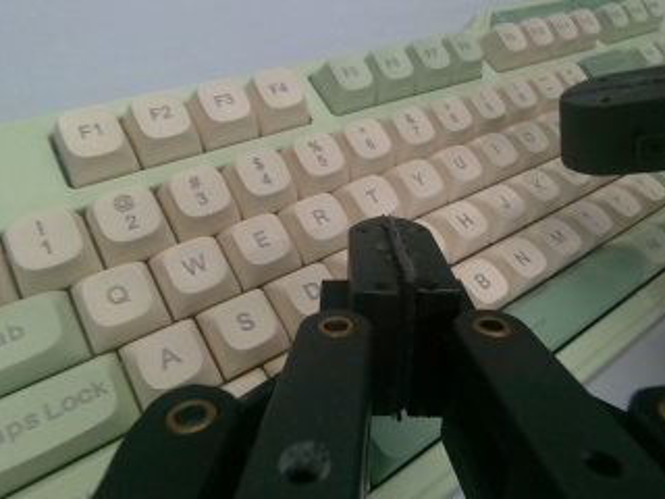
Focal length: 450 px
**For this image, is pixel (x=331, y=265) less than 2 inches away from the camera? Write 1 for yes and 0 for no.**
0

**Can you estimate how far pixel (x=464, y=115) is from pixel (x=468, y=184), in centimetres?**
~2.9 centimetres

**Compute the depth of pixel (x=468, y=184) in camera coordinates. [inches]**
Pixel (x=468, y=184) sits about 6.0 inches away.

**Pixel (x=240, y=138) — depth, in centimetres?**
I'd estimate 14.0 centimetres.

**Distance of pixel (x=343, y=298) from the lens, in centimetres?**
The camera is 8.8 centimetres from pixel (x=343, y=298).

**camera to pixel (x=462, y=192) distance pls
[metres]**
It's about 0.152 metres away.

